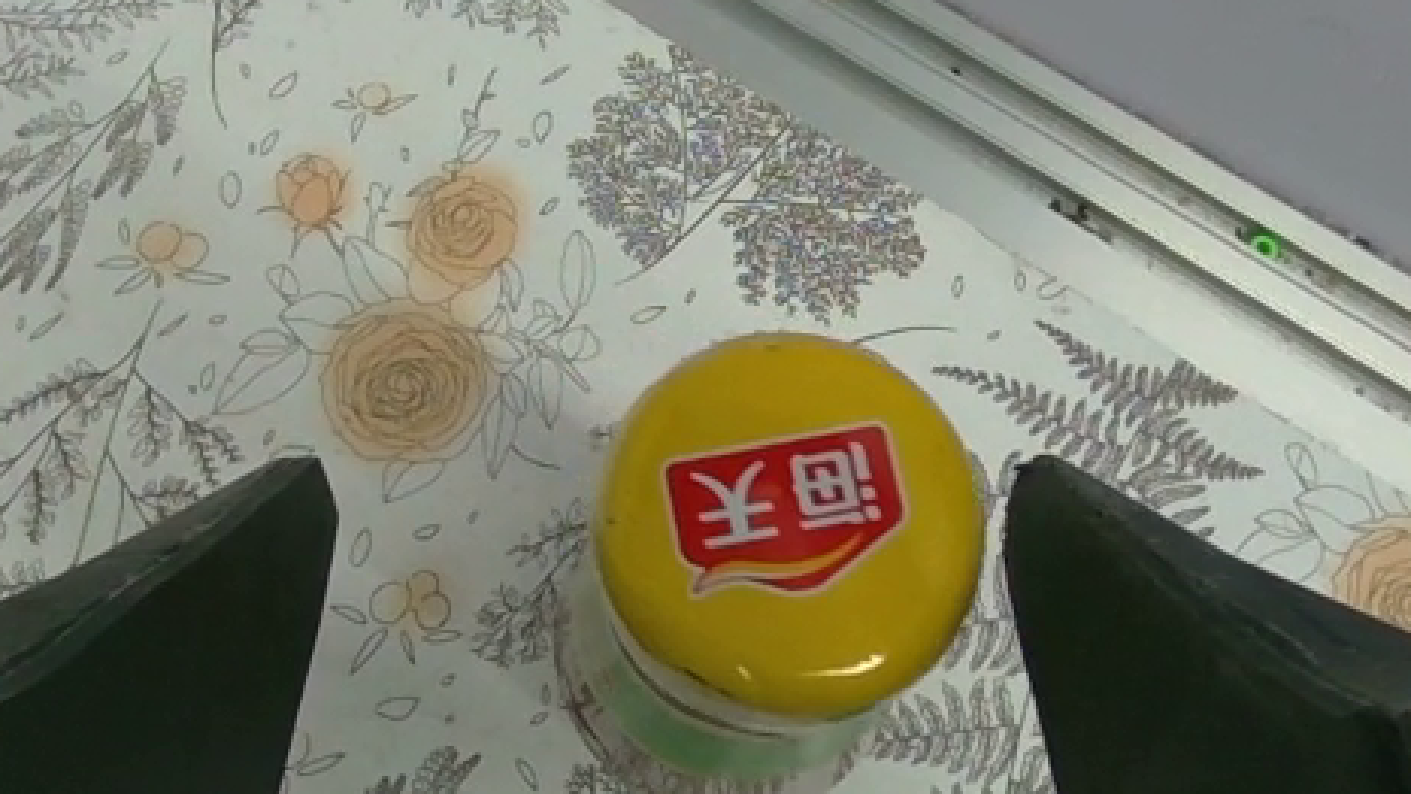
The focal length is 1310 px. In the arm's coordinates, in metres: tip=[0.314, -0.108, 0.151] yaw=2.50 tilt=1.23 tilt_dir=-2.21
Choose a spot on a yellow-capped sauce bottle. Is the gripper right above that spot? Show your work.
Yellow-capped sauce bottle: pixel (785, 516)
Spot straight below the gripper: (662, 487)
Gap right in the image ≈ 0.010 m
Gap up in the image ≈ -0.012 m
Image right, in the arm's axes = (cos(yaw), sin(yaw)) = (cos(2.50), sin(2.50)) = (-0.801, 0.598)
Image up, in the arm's axes = (-sin(yaw), cos(yaw)) = (-0.598, -0.801)
Move = gap right × image right + gap up × image up = 0.010 × (-0.801, 0.598) + (-0.012) × (-0.598, -0.801) = (-0.001, 0.016) m
Target = tip + move = (0.314, -0.108) + (-0.001, 0.016) = (0.313, -0.092) m
Distance to move = √((-0.001)² + 0.016²) = 0.016 m
Lined up (within 0.02 m)? 0.016 < 0.02, so yes
